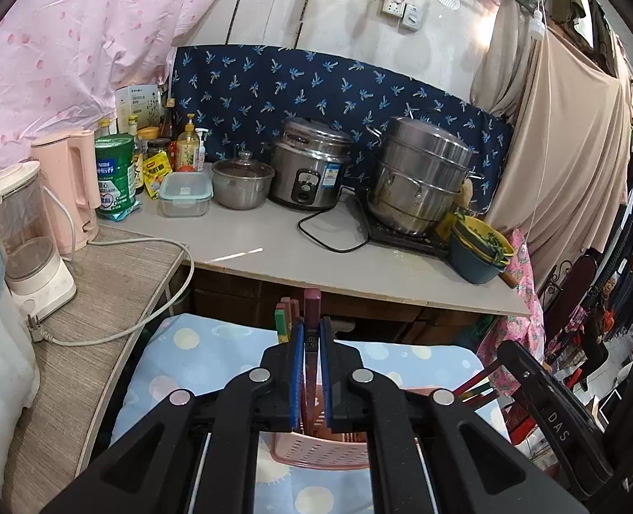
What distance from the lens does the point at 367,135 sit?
923 mm

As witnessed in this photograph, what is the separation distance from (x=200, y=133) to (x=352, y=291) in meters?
0.794

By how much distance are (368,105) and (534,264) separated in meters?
1.154

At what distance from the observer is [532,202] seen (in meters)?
0.868

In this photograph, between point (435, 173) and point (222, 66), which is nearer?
point (435, 173)

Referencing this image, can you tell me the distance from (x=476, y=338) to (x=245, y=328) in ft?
2.987

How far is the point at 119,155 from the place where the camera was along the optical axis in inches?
17.77

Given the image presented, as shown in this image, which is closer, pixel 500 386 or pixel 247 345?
pixel 247 345

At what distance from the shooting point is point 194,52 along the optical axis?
2.263 ft

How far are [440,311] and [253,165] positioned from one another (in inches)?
29.63

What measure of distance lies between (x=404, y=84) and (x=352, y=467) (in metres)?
1.111

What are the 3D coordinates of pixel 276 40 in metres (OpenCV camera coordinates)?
(-0.153, -0.868, 0.767)

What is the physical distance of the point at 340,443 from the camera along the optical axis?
191mm

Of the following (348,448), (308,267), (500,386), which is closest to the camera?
(348,448)

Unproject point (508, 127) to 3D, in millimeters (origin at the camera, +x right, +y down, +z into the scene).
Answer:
(868, -580, 828)

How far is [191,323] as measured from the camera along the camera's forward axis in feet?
1.401

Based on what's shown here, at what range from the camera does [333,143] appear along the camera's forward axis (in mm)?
703

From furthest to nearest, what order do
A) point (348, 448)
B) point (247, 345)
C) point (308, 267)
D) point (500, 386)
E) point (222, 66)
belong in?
point (500, 386) > point (222, 66) > point (308, 267) > point (247, 345) > point (348, 448)

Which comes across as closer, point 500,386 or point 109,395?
point 109,395

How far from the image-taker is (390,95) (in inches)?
32.18

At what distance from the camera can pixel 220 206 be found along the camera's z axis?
0.717 metres

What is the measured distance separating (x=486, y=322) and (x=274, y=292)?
808 mm

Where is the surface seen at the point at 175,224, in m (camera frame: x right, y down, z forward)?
(-0.356, -0.082, 0.589)
